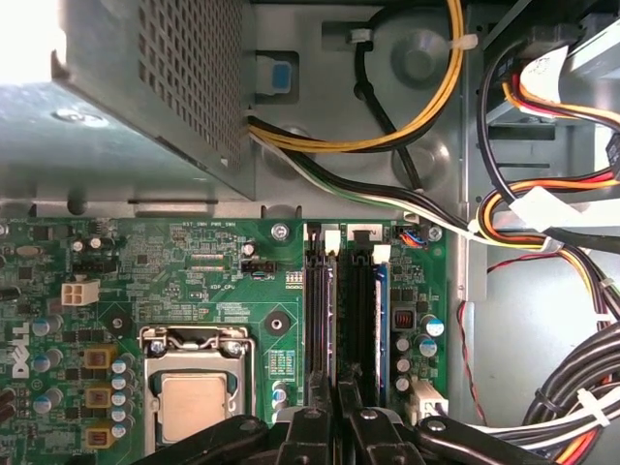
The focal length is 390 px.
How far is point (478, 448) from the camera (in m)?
0.086
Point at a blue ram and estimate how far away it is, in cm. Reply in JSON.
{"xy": [382, 320], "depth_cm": 15.5}
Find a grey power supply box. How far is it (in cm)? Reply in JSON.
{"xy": [145, 97], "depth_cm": 6.0}
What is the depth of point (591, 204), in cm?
10.4
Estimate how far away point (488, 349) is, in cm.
19.4
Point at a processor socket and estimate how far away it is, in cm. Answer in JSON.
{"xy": [193, 396], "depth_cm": 17.4}
